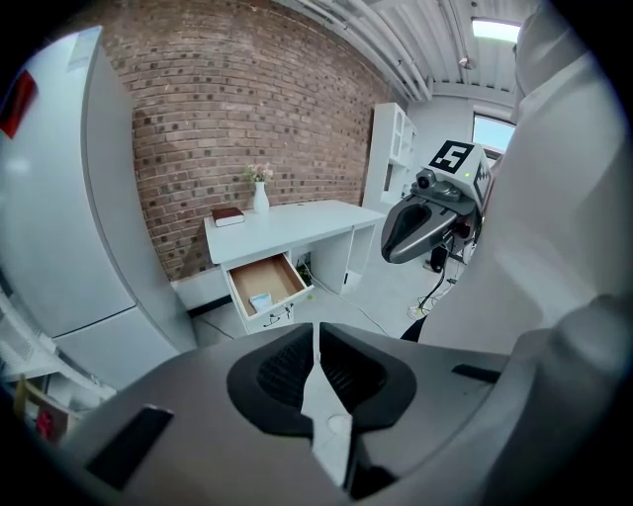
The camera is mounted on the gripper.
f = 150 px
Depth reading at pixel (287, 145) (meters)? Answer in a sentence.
The depth is 1.07 m.
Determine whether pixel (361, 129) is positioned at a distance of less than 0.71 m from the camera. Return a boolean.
false
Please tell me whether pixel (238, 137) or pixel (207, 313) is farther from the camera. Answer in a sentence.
It would be pixel (207, 313).
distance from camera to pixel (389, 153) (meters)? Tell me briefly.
Somewhere near 1.55 m.
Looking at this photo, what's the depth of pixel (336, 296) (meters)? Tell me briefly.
About 1.41 m from the camera.
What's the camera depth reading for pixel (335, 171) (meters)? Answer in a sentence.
The depth is 1.56 m.
